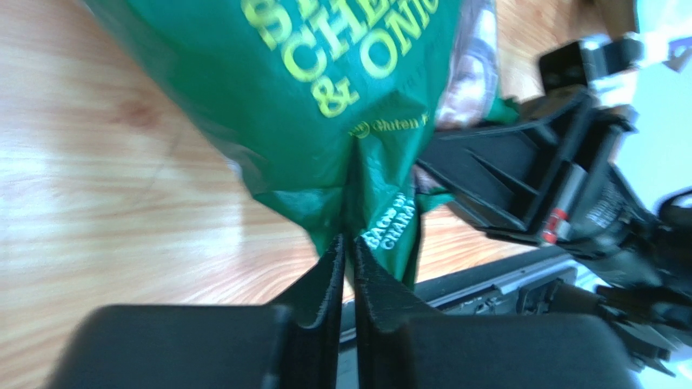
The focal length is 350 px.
left or right of the gripper, the dark green bag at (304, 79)?
Answer: Left
